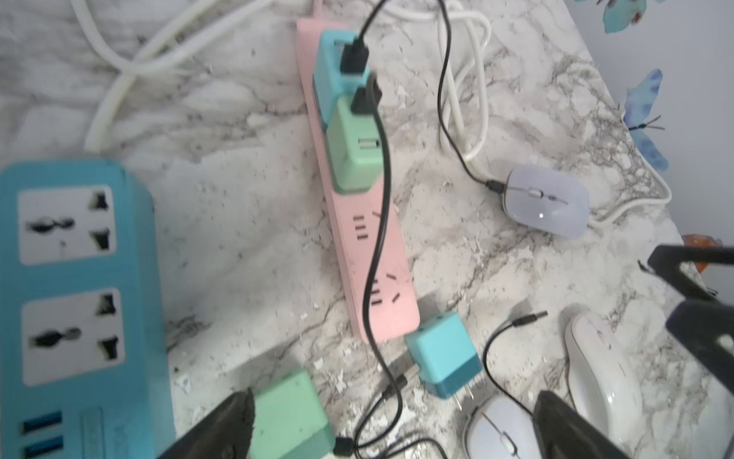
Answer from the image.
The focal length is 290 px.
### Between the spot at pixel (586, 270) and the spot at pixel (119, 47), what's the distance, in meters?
~0.443 m

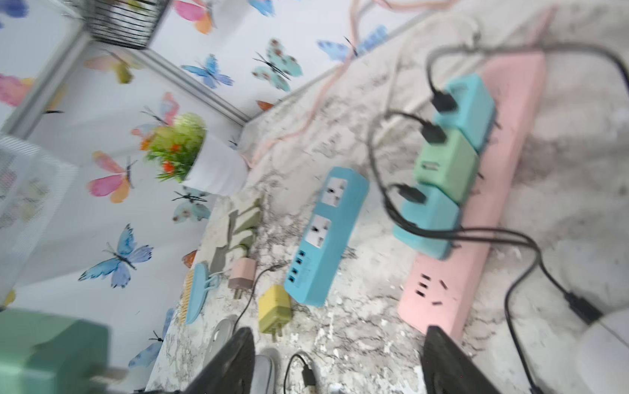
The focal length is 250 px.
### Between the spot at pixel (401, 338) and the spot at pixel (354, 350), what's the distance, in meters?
~0.054 m

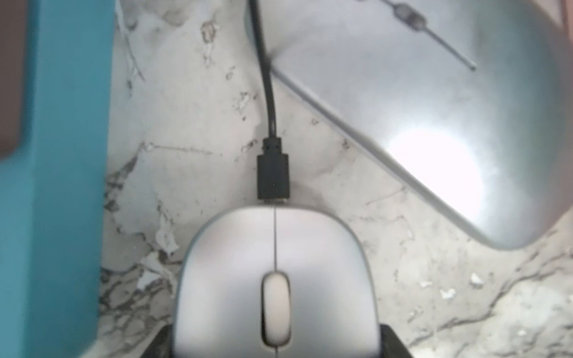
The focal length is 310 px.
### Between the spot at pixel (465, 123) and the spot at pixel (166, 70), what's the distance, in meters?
~0.092 m

